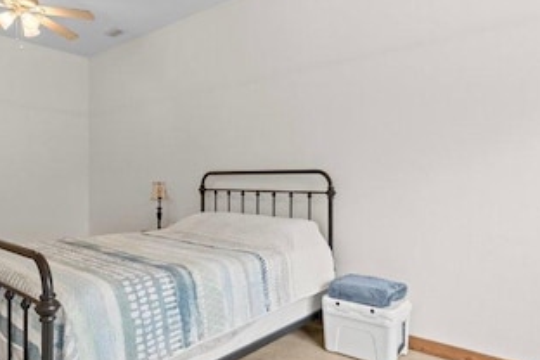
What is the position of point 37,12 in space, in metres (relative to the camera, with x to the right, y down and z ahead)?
(-1.90, -1.35, 3.42)

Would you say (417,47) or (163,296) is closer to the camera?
(163,296)

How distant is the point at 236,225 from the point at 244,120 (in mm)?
1174

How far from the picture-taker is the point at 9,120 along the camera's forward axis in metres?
5.25

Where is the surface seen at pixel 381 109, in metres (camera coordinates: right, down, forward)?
(0.84, -0.53, 3.24)

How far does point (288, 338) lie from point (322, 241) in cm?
80

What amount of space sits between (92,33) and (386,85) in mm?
3712

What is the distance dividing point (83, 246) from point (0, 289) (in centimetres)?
87

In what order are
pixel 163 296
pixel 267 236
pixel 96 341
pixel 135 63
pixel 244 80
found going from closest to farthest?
pixel 96 341 → pixel 163 296 → pixel 267 236 → pixel 244 80 → pixel 135 63

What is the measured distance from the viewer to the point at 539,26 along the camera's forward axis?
262 cm

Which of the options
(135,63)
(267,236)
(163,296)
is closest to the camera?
(163,296)

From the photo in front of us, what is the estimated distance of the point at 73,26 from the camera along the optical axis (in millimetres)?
4891

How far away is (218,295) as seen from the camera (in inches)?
93.5

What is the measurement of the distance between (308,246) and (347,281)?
38 centimetres

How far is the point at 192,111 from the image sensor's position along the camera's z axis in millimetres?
4616

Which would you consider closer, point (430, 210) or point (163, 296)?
point (163, 296)

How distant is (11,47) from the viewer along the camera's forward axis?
5.27 metres

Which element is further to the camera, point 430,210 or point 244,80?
point 244,80

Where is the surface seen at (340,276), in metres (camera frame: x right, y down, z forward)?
(0.56, 0.78, 3.43)

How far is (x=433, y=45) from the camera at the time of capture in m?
3.01

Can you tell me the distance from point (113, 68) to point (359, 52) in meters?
3.66

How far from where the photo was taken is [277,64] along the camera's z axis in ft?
12.6

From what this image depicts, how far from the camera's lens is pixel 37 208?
552cm
